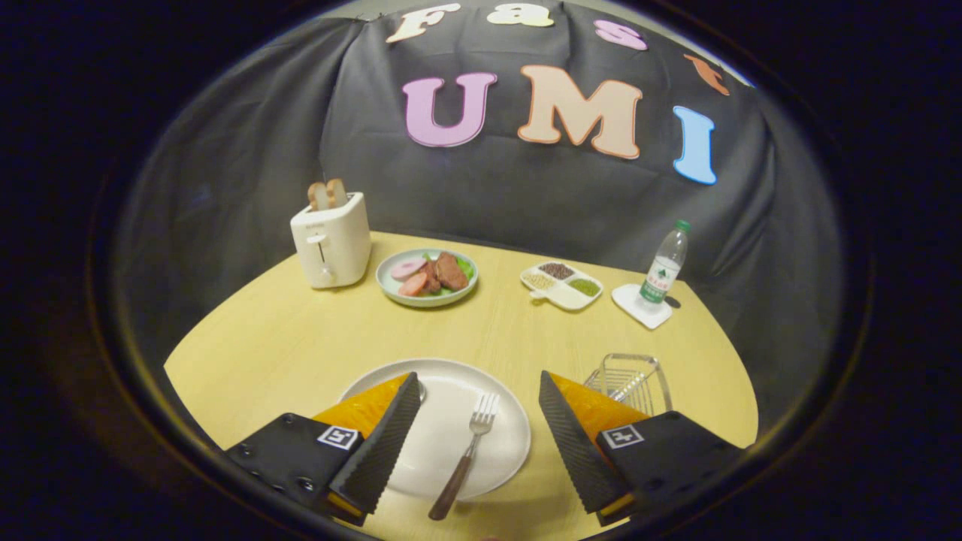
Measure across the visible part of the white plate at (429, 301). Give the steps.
True size ≈ 22.1 cm
Edge pixels: (376, 277), (478, 277)
Apparent size = 478 - 376 = 102 px
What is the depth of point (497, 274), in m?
0.594
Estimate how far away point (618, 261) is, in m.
0.728
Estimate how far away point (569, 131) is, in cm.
54.5
